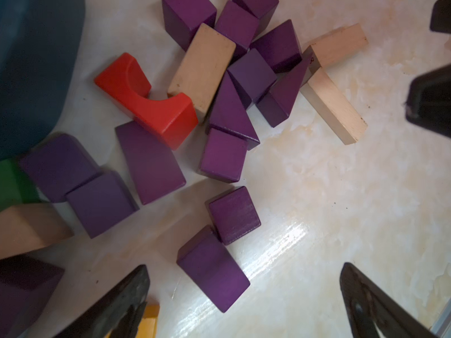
In the photo, the orange block at (167, 117) is found to the left of the gripper.
In the wrist camera image, the vertical offset of the orange block at (167, 117) from the gripper's pointing line is 0.061 m up.
From where the picture was taken, the orange block at (167, 117) is about 0.113 m away.
The Euclidean distance from the gripper fingertips to the purple cube at (205, 261) is 0.041 m.
